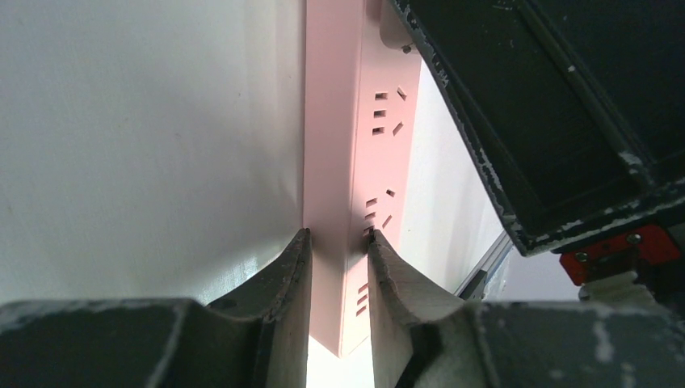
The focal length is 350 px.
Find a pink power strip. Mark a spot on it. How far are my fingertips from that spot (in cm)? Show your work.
Where the fingertips would meet: pixel (340, 237), depth ≈ 14.9 cm
Pink power strip: pixel (360, 73), depth ≈ 11.3 cm
Ahead = object depth - fingertip depth = 11.3 - 14.9 = -3.6 cm
Right of the fingertips ≈ 0.7 cm
Down from the fingertips ≈ -5.8 cm
Distance = √(ahead² + right² + down²) = √((-3.6)² + 0.7² + (-5.8)²) = 6.9 cm
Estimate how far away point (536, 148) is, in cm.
7.7
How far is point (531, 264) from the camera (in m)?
0.65
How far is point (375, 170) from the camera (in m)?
0.14
